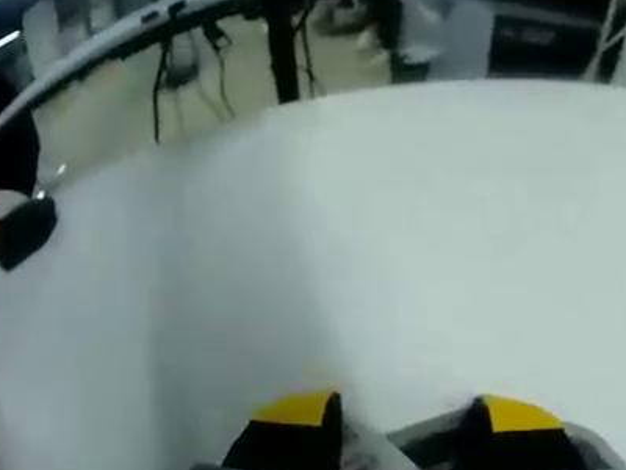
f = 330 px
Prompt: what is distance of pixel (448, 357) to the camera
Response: 0.126m

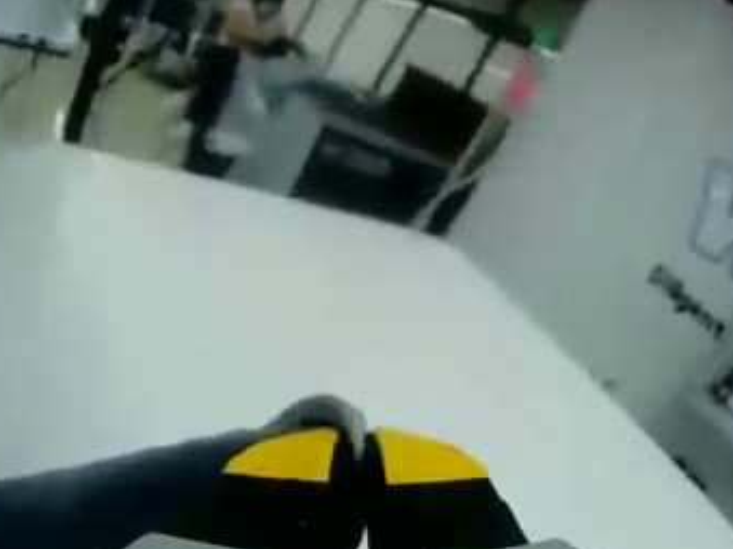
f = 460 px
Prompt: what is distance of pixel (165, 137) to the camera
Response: 2.717m

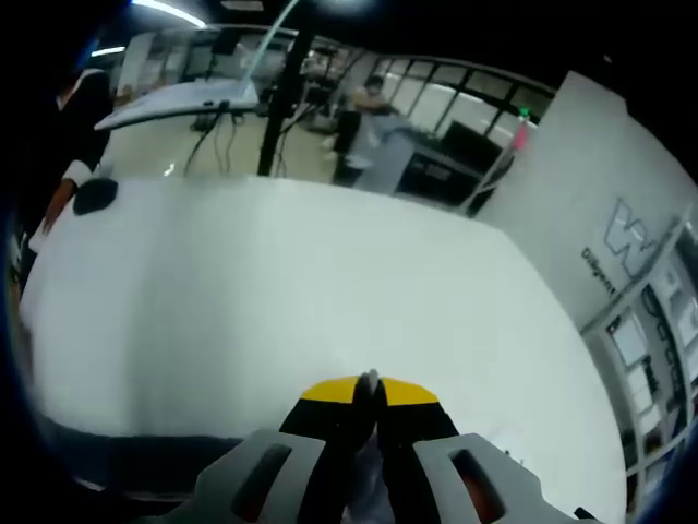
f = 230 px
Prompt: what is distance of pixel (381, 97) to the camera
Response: 2.090m

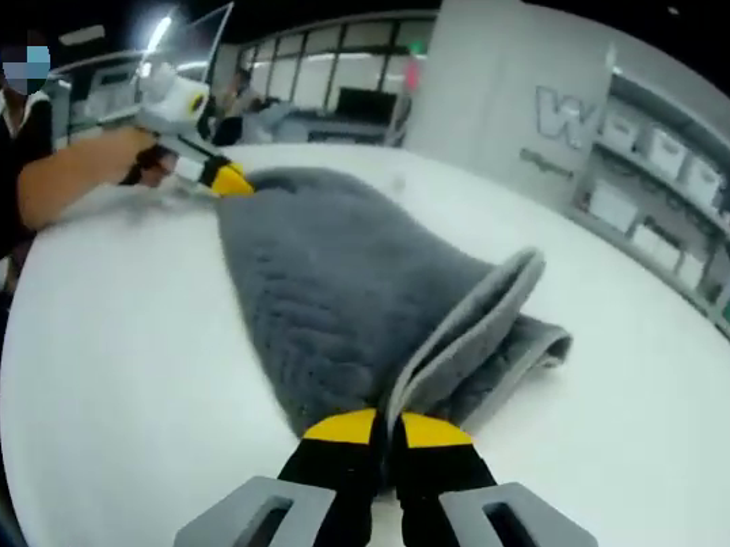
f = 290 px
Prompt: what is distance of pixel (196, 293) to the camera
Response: 0.178m

